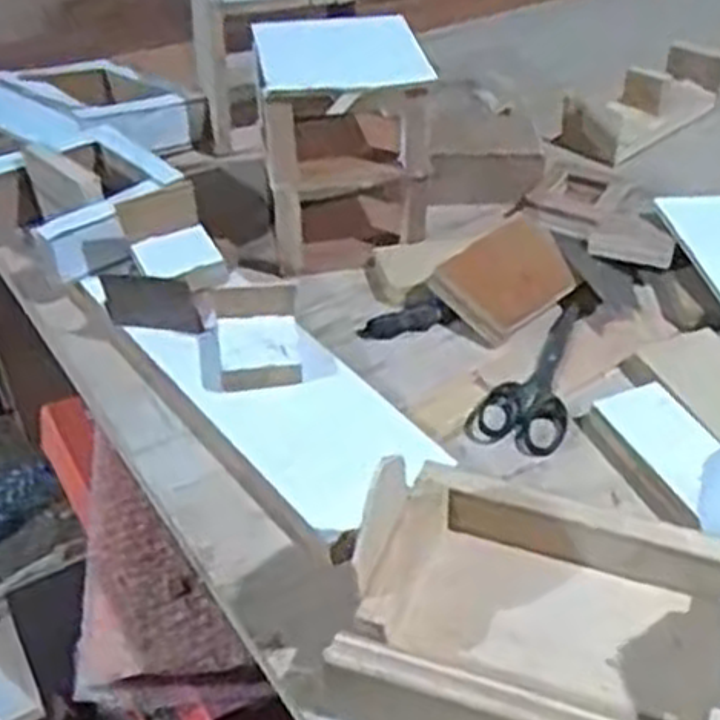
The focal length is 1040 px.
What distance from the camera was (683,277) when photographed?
29.88 inches

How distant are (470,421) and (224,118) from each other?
48.2cm

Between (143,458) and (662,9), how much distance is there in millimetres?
828

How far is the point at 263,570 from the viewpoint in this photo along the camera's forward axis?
1.939 feet

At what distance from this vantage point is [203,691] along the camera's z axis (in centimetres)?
66.4

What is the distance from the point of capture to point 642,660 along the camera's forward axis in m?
0.516

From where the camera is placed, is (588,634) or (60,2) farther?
(60,2)

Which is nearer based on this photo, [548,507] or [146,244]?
[548,507]

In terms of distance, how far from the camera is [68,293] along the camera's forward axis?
78.8 cm

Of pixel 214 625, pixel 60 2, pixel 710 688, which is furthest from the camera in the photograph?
pixel 60 2

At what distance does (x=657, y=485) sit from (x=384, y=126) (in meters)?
0.379

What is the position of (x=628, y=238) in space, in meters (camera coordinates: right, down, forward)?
(0.208, -0.094, 0.784)

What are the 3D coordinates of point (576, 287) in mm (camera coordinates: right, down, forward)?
(160, -53, 752)

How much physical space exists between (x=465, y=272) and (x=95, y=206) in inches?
10.68

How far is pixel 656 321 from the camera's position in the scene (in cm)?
73.7

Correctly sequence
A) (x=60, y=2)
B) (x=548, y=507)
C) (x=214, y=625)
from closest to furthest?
(x=548, y=507), (x=214, y=625), (x=60, y=2)

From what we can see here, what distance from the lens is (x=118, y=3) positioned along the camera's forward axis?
1519 mm

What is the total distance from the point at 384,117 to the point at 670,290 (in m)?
0.264

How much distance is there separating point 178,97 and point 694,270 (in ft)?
1.635

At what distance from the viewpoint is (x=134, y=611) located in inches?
26.95

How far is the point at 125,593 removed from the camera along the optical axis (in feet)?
2.278

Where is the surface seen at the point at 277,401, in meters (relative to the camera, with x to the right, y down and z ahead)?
(-0.052, 0.026, 0.675)

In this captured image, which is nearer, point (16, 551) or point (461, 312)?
point (461, 312)
